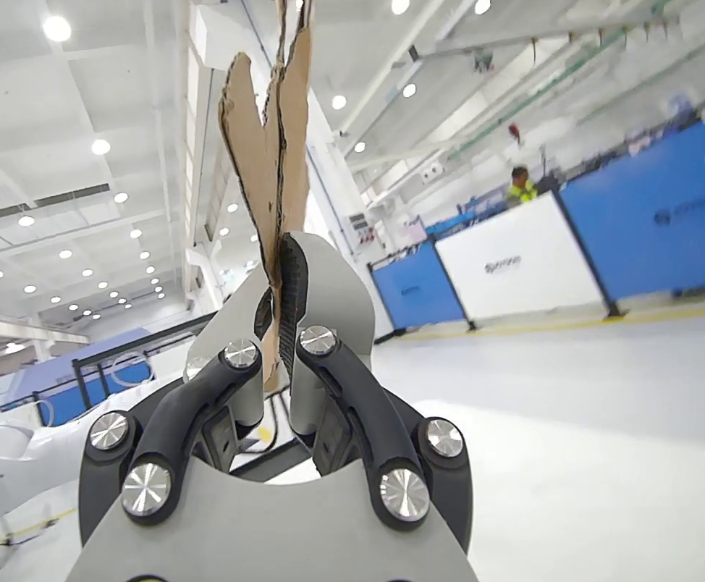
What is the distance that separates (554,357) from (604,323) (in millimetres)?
527

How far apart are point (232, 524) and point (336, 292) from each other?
2.61 inches

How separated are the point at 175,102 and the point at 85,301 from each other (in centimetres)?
470.1

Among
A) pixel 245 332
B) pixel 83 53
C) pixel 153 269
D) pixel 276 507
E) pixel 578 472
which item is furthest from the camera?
pixel 153 269

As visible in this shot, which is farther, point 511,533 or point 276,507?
point 511,533

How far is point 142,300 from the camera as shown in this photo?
22.050 ft

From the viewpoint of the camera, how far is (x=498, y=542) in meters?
0.39

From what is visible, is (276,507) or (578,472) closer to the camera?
(276,507)

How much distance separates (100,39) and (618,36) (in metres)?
5.72

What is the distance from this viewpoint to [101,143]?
3997 millimetres

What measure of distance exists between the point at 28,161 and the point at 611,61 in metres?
7.21

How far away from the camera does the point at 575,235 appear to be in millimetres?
2565

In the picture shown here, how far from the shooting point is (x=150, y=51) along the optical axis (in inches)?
128.48

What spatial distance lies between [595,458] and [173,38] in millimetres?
4617

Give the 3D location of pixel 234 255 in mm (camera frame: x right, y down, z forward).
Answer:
(-2258, -601, 6221)

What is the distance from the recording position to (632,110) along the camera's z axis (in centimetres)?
410.7

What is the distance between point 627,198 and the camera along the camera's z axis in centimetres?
227.7

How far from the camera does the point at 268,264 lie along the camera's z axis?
112 millimetres

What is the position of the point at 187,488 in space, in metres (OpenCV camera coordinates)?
(-0.028, 0.034, 0.059)

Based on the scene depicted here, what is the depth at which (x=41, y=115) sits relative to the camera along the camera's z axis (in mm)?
3210

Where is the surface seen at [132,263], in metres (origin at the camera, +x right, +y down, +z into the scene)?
(-4.560, -0.508, 6.558)

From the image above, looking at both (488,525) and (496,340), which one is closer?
(488,525)

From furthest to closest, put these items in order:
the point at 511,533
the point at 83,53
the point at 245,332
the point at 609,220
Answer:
1. the point at 83,53
2. the point at 609,220
3. the point at 511,533
4. the point at 245,332
